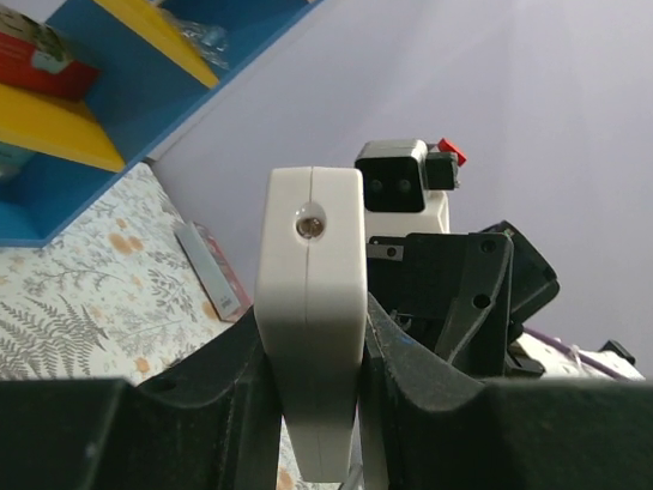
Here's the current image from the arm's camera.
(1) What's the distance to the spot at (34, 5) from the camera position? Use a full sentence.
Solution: The camera is separated from the spot at (34, 5) by 0.633 m.
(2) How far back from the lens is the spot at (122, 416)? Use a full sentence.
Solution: From the viewpoint of this photo, the spot at (122, 416) is 0.038 m away.
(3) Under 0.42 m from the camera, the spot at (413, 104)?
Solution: No.
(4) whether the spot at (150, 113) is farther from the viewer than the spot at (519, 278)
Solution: Yes.
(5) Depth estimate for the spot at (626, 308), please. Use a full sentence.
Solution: The depth of the spot at (626, 308) is 0.759 m.
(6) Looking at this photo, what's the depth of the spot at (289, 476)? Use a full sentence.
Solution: The spot at (289, 476) sits 0.643 m from the camera.
